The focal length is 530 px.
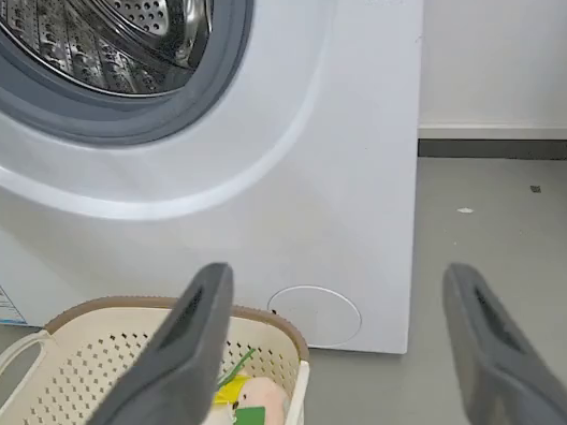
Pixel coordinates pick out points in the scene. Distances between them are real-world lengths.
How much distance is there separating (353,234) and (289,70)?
17.3 centimetres

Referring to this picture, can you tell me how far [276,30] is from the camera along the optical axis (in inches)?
17.43

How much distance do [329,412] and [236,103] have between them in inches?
14.71

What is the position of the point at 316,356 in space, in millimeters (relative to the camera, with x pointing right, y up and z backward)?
(43, -191, -689)

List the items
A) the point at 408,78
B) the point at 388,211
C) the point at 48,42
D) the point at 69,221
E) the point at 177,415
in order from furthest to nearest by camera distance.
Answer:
the point at 48,42 > the point at 69,221 > the point at 388,211 > the point at 408,78 > the point at 177,415

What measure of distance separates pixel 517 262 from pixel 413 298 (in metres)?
0.179

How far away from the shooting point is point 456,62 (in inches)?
35.76

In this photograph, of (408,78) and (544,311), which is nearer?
(408,78)

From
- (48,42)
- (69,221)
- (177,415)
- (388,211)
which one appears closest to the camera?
(177,415)

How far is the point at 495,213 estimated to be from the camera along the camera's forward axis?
34.72 inches

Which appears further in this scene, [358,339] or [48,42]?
[48,42]

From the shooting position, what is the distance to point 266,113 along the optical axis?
19.27 inches

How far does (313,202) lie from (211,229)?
0.119 metres

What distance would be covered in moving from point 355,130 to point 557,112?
0.633 meters

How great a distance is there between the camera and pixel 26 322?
2.481 feet

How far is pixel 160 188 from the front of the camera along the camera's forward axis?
0.569m

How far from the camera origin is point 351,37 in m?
0.413

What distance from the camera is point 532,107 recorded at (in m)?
0.923

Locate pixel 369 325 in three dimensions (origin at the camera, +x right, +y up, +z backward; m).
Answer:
(0.101, -0.133, -0.611)

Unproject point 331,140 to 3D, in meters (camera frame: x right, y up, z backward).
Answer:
(0.042, 0.064, -0.472)

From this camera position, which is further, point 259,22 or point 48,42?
point 48,42

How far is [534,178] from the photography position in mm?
942

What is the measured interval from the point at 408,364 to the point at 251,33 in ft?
1.452
